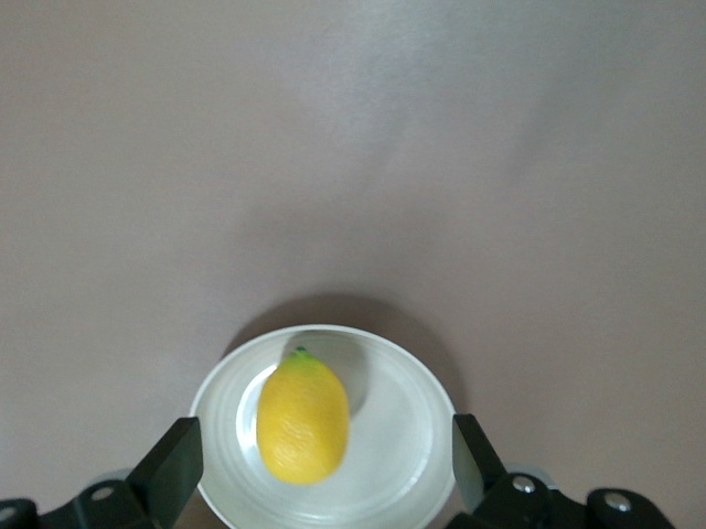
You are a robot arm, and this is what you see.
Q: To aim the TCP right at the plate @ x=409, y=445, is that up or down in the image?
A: Down.
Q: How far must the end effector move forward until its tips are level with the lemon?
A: 0.10 meters.
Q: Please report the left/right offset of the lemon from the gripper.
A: Left by 0.02 meters.
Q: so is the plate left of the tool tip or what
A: No.
